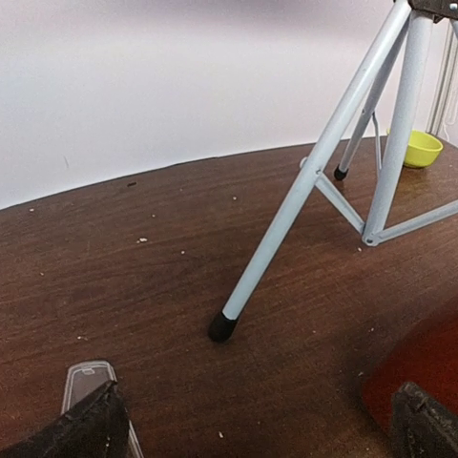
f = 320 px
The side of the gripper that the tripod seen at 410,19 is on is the right.
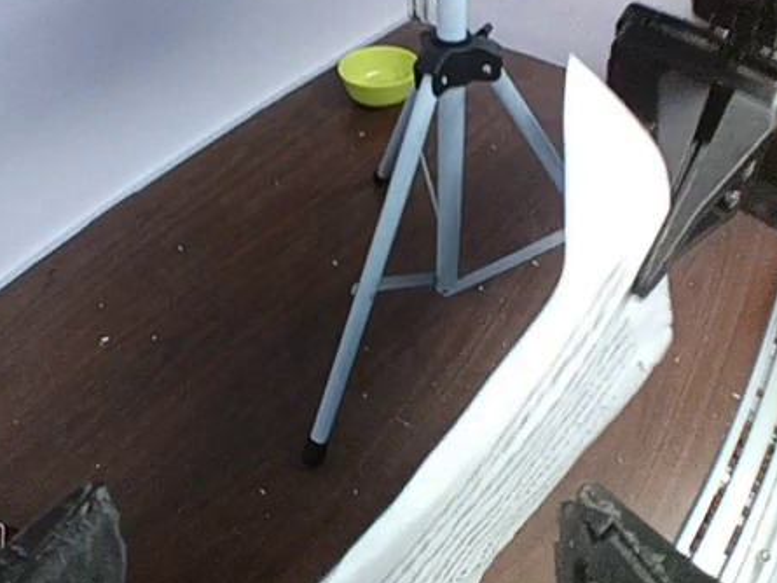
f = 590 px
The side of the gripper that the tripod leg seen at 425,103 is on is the right.
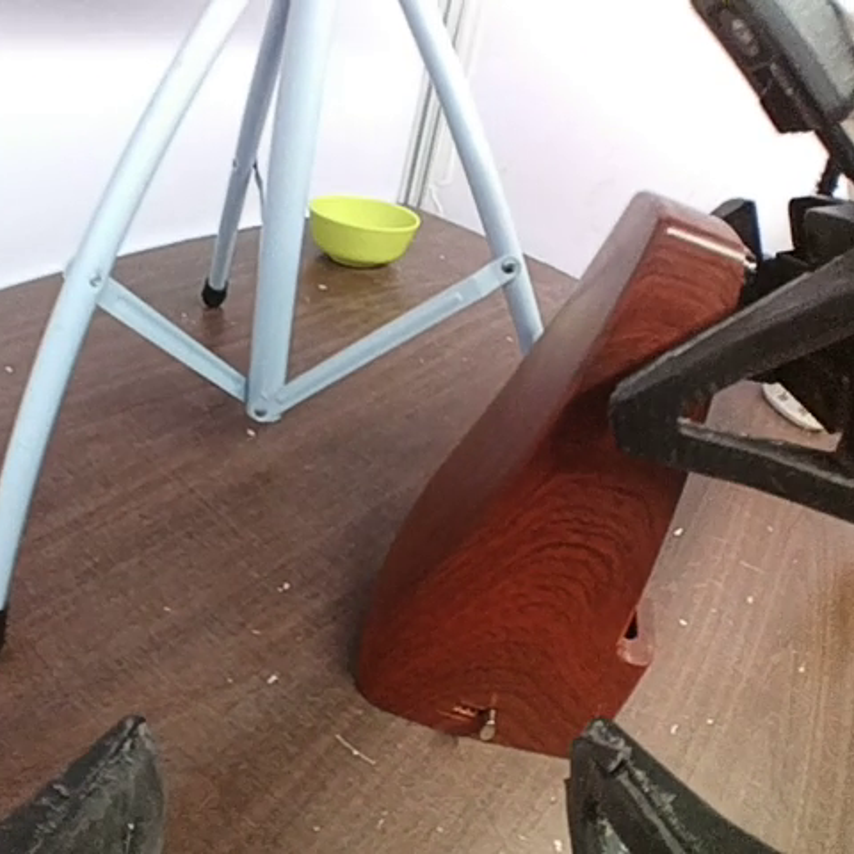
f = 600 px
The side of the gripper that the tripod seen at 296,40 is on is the left.
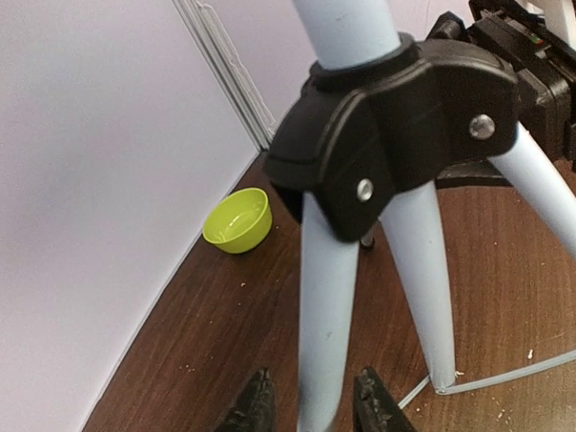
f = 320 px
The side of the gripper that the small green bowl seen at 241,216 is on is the left.
